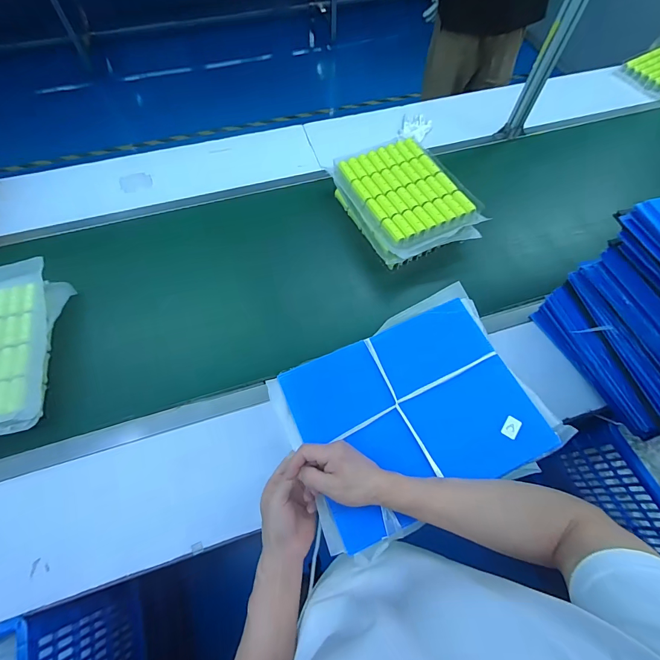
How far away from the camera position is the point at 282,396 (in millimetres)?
545

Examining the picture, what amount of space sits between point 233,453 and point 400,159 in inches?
36.40

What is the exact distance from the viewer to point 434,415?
0.527 metres

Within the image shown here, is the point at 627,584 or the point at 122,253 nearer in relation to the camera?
the point at 627,584

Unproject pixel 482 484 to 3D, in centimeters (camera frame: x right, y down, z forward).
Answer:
(18.1, 18.3, 41.1)

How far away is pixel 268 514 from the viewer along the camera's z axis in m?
0.461

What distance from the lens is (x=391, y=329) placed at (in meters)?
0.584

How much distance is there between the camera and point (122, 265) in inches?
35.91

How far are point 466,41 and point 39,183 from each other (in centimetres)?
174.4

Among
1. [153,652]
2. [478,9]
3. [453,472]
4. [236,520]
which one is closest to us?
[453,472]

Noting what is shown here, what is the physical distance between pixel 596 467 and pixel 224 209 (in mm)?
1227

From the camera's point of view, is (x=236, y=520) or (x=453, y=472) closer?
(x=453, y=472)

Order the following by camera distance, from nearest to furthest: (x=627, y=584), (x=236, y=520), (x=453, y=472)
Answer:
(x=627, y=584), (x=453, y=472), (x=236, y=520)

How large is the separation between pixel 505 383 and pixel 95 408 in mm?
921

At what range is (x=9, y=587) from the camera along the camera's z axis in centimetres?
67.5

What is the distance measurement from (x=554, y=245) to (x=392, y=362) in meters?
0.786

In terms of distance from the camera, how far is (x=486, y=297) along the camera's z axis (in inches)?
40.04

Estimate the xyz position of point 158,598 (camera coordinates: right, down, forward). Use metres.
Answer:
(-0.541, 0.850, 1.096)

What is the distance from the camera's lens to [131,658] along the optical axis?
2.818 ft

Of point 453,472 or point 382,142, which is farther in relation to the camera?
point 382,142

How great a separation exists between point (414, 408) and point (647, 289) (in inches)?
19.49

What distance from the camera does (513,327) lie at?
0.966m

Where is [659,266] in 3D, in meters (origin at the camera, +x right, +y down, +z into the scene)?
(0.548, -0.106, 0.577)
